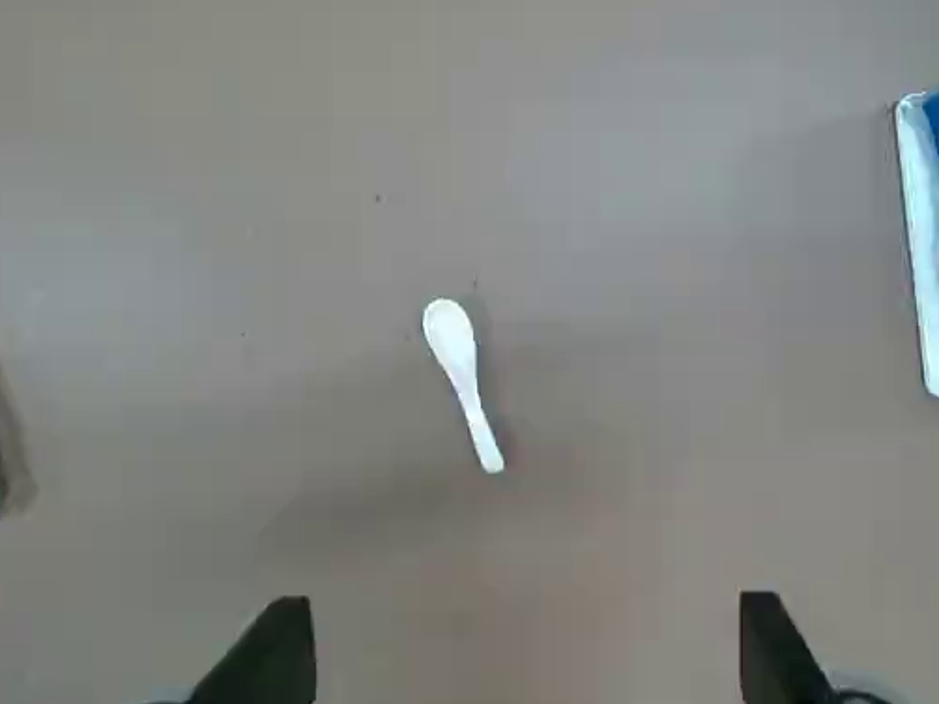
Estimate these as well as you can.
the white spoon at (447,330) left-right offset from the jaws - 0.090 metres to the left
tool-frame up/down offset to the white spoon at (447,330) - 0.018 metres up
forward TCP travel left to the white spoon at (447,330) - 0.409 metres
